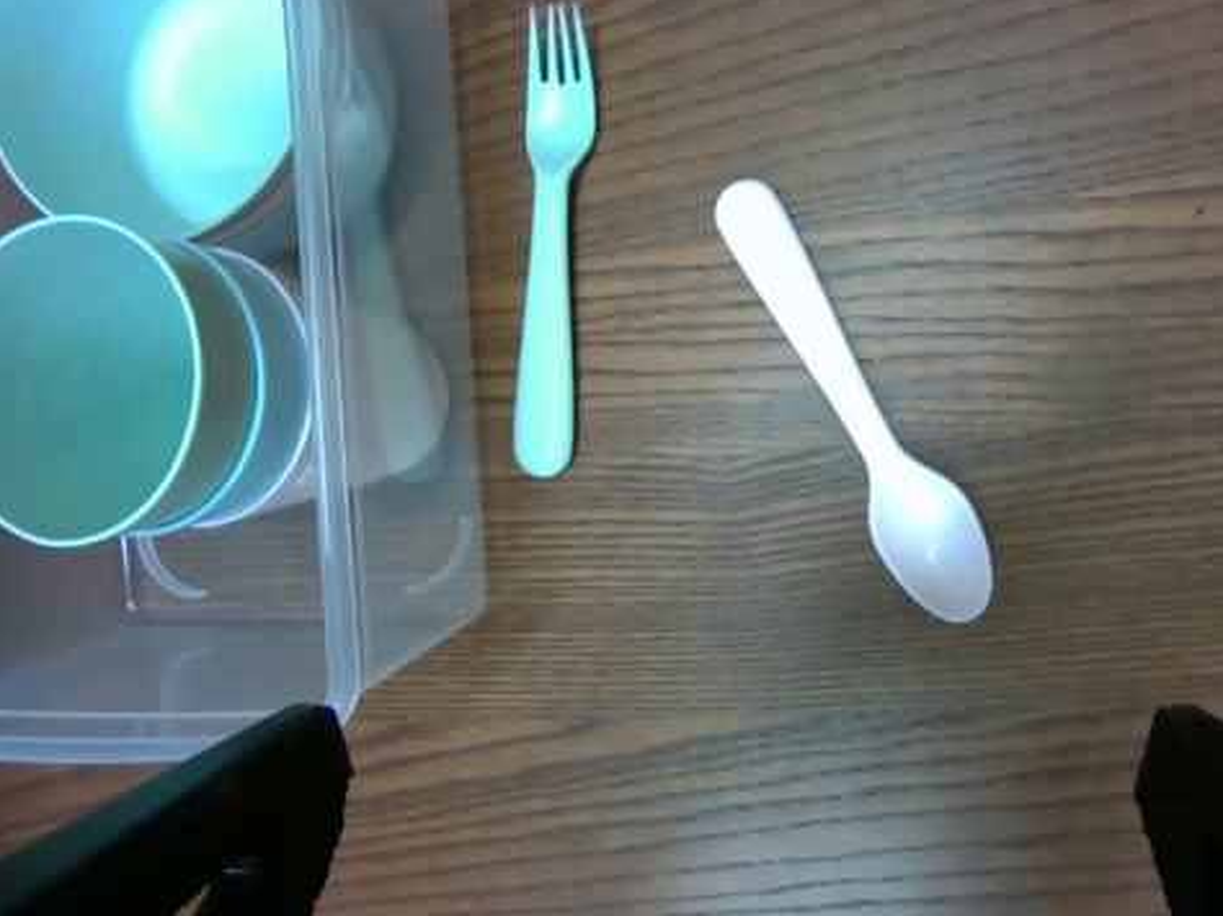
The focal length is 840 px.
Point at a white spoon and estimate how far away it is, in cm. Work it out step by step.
Position in the image: (924, 525)
Edges: (751, 181), (969, 617)
Apparent span = √((969 − 751)² + (617 − 181)²) = 487 px
Physical span ≈ 15.8 cm
Distance from the camera = focal length × physical span / apparent span = 840 × 15.8 / 487 = 27.3 cm
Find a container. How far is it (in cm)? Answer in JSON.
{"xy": [52, 646], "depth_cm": 34.9}
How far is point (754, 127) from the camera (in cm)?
28.2
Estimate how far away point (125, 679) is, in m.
0.27
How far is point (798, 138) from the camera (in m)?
0.28
